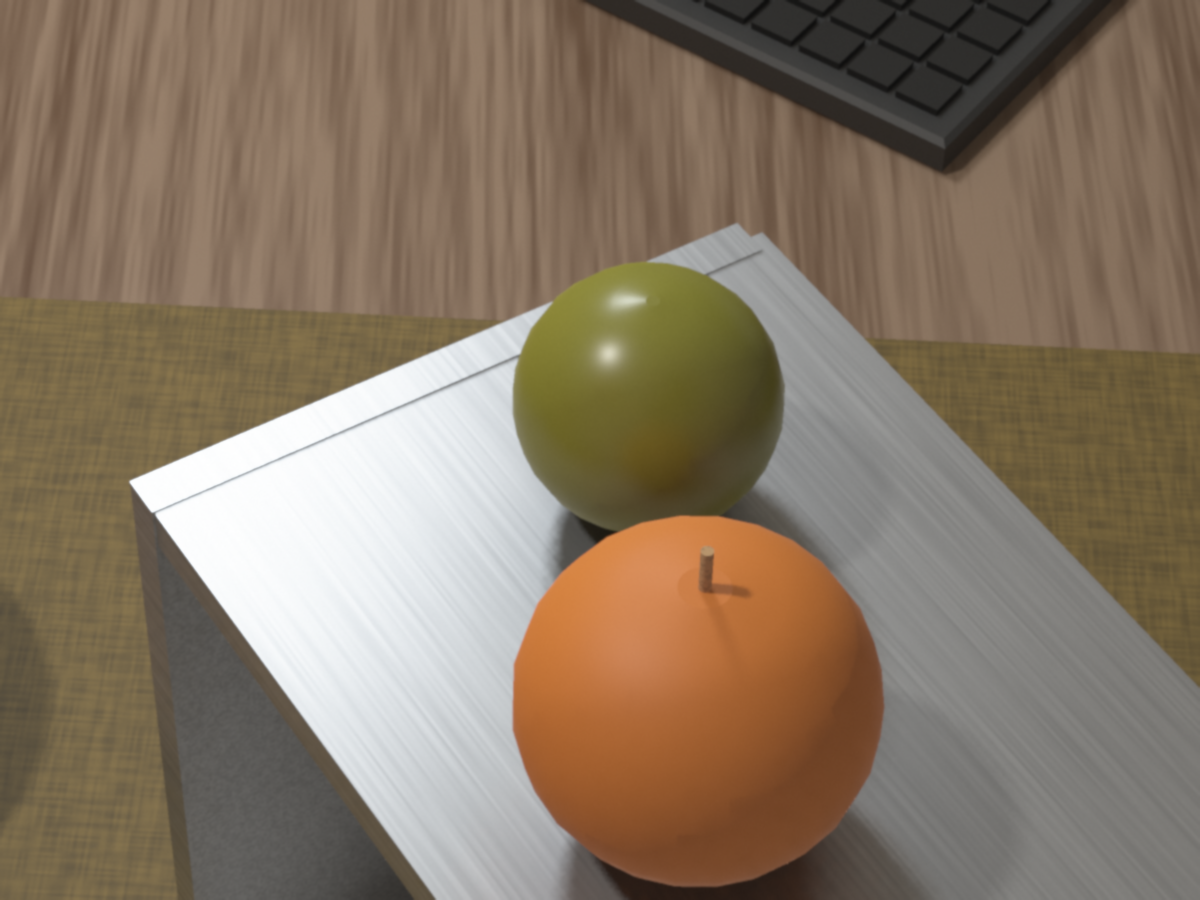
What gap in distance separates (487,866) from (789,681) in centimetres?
8.1

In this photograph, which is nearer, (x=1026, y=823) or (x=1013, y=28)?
(x=1026, y=823)

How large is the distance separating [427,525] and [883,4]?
18.64 inches

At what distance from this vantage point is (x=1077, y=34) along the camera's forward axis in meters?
1.164

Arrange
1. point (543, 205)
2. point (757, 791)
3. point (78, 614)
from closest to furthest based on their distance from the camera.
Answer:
point (757, 791) → point (78, 614) → point (543, 205)

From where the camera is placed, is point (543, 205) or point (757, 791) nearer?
point (757, 791)

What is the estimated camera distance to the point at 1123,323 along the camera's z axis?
1.072 m

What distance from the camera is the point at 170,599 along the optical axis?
2.455 feet

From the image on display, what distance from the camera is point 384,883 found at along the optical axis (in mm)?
870

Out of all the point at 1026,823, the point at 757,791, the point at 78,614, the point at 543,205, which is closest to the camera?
the point at 757,791

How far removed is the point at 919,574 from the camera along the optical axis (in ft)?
2.360

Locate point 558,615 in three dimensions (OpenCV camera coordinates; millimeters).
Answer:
(-8, 31, 637)

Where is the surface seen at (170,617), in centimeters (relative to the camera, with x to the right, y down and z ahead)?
(-9.4, 3.7, 75.2)

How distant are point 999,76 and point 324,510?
465 mm

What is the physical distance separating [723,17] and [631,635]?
1.818 ft

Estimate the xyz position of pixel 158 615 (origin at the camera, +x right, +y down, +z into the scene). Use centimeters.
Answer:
(-9.7, 3.6, 75.4)

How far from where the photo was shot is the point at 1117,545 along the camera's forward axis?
39.63 inches

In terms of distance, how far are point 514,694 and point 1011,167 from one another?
0.517 metres

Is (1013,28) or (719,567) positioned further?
(1013,28)

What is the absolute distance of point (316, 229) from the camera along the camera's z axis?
109.3cm

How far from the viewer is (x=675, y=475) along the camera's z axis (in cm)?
69.0

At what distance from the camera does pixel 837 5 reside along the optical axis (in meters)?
1.153

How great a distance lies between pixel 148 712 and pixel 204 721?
0.578 feet
